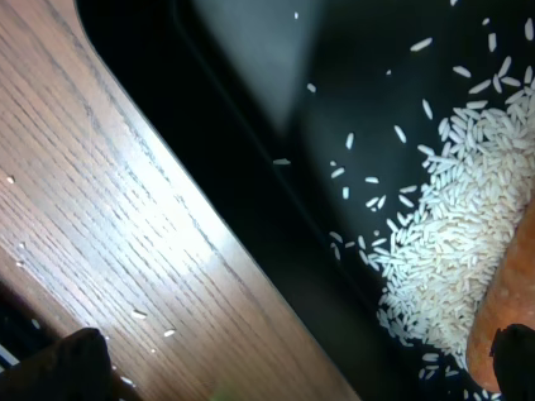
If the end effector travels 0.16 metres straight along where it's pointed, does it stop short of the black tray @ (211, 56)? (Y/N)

N.

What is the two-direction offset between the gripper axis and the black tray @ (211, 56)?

0.03 metres to the left, then 0.06 metres up.

